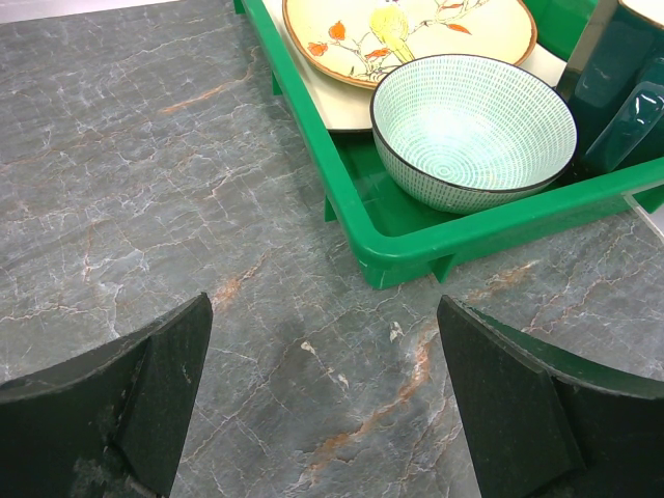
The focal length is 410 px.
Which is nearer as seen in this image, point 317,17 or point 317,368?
point 317,368

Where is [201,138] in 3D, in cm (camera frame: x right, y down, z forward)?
(-9.3, -8.1, 29.5)

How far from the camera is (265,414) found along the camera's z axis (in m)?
0.195

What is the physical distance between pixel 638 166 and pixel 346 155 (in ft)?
0.550

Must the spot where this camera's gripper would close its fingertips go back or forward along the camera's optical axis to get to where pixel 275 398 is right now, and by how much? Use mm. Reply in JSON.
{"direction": "forward", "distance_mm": 50}

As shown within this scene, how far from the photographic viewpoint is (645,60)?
0.605 feet

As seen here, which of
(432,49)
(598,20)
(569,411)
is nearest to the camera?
(569,411)

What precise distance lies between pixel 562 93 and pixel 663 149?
0.062m

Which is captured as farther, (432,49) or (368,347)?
(432,49)

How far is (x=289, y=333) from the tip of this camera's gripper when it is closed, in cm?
7.5

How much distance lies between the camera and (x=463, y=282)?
0.773ft

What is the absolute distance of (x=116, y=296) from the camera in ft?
0.745

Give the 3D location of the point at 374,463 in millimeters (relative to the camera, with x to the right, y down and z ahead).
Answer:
(20, 98, 185)

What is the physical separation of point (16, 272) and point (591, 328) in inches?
12.97

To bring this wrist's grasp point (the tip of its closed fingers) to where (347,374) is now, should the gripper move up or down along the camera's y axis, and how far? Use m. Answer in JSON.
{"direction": "down", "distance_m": 0.042}

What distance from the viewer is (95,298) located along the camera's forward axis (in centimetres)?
22.6

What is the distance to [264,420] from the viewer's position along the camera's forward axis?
194mm

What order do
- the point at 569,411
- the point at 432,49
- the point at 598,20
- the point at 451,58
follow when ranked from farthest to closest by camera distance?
the point at 432,49 > the point at 451,58 > the point at 598,20 > the point at 569,411

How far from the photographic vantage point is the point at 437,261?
0.213m

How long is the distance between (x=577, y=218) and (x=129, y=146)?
11.84 inches

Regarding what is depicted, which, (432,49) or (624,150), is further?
(432,49)

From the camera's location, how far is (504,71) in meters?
0.243

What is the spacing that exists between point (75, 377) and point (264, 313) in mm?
145

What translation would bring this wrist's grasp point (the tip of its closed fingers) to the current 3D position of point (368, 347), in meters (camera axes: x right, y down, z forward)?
(0.022, 0.030, 0.065)

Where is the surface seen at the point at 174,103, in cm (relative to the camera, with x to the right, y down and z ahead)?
(-12.1, -11.5, 31.5)

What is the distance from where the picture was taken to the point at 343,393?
0.660 ft

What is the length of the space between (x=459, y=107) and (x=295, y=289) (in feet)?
0.509
